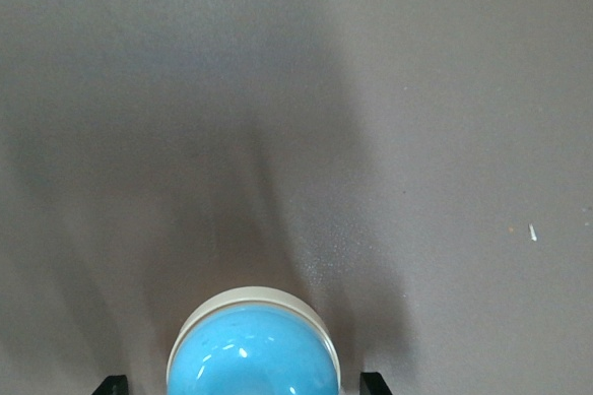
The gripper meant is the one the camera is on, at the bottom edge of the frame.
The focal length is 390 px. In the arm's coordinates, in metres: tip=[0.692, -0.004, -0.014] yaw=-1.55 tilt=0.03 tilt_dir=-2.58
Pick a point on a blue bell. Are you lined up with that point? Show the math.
Blue bell: at (254, 388)
Where the gripper would land: (244, 380)
Error right in the image ≈ 0.006 m
Error up in the image ≈ 0.025 m (as if seen from straight overhead; perspective puts the point's pixel below the landing spot)
Image right, in the arm's axes = (cos(yaw), sin(yaw)) = (cos(-1.55), sin(-1.55)) = (0.021, -1.000)
Image up, in the arm's axes = (-sin(yaw), cos(yaw)) = (1.000, 0.021)
Move = error right × image right + error up × image up = 0.006 × (0.021, -1.000) + 0.025 × (1.000, 0.021) = (0.025, -0.005) m
New position = tip + move = (0.692, -0.004) + (0.025, -0.005) = (0.717, -0.009) m
Length of the move = √(0.025² + (-0.005)²) = 0.025 m
Lined up (within 0.02 m)? 0.025 ≥ 0.02, so no
